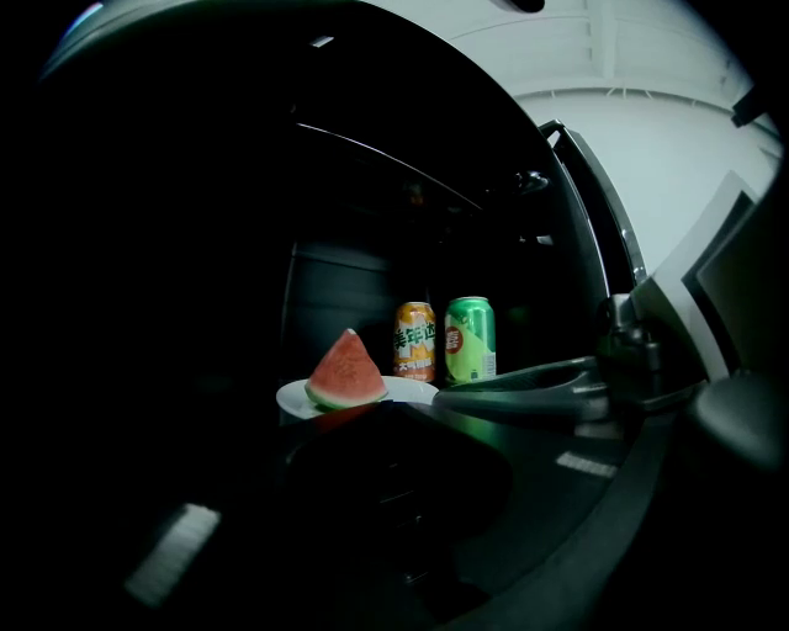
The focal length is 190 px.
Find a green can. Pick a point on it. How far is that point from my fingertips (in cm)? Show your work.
Where the fingertips would meet: at (407, 396), depth ~ 11.0 cm
Green can: at (470, 325), depth ~ 20.7 cm
Forward = object depth - fingertip depth = 20.7 - 11.0 = 9.7 cm
Right of the fingertips ~ 7.9 cm
Down from the fingertips ~ -3.6 cm
Straight-line distance = sqrt(forward**2 + right**2 + down**2) = sqrt(9.7**2 + 7.9**2 + (-3.6)**2) = 13.0 cm
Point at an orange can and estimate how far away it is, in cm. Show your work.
Location: (414, 323)
Edges: (393, 341), (434, 342)
Size in pixels = sqrt((434 - 393)**2 + (342 - 341)**2) = 41 px
Actual size ~ 5.5 cm
Depth = focal length * actual size / size in pixels = 190 * 5.5 / 41 = 25.5 cm
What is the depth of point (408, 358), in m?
0.238
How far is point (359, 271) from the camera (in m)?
0.340
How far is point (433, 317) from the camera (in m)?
0.256
